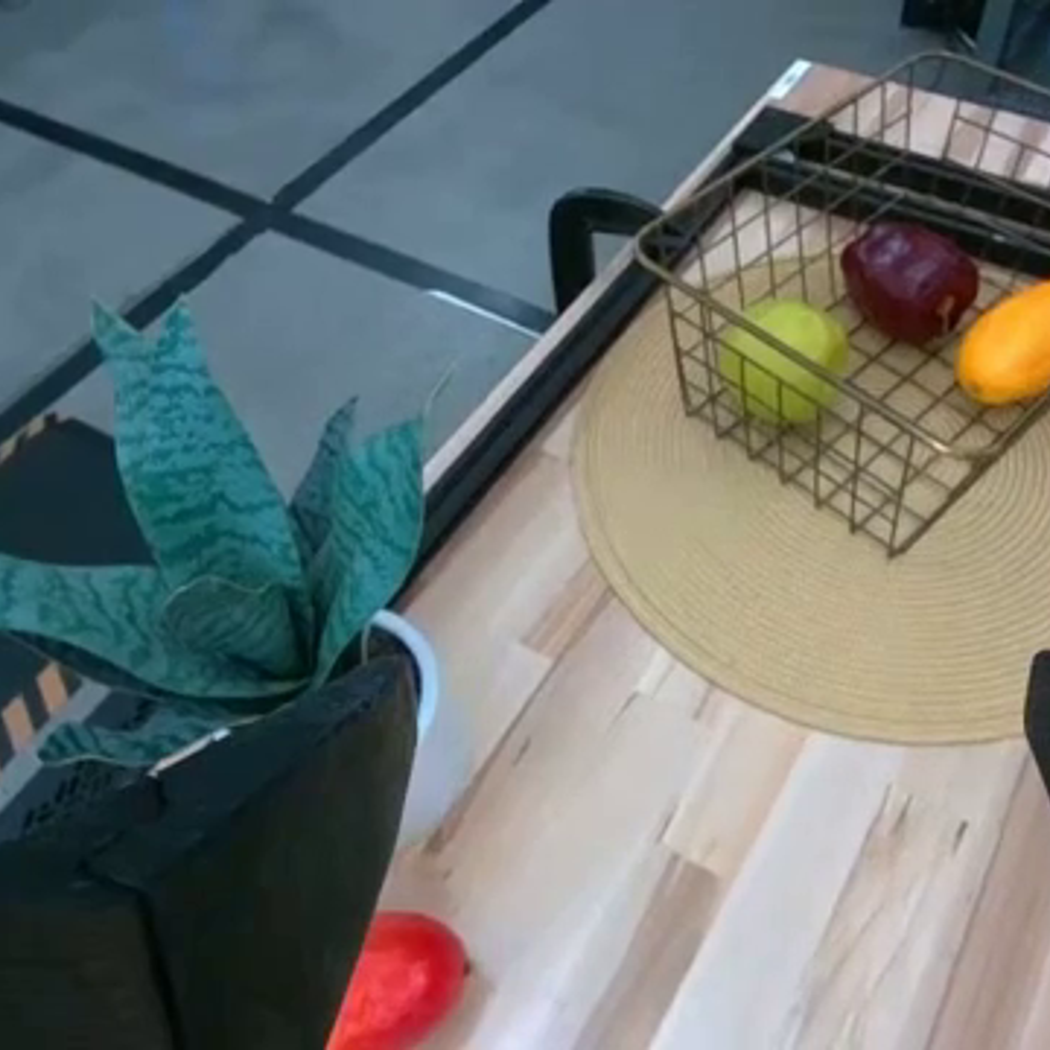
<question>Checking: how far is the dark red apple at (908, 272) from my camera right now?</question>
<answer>It's 58.0 centimeters away.</answer>
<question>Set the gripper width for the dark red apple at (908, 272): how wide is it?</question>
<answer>Close to 8.1 centimeters.</answer>
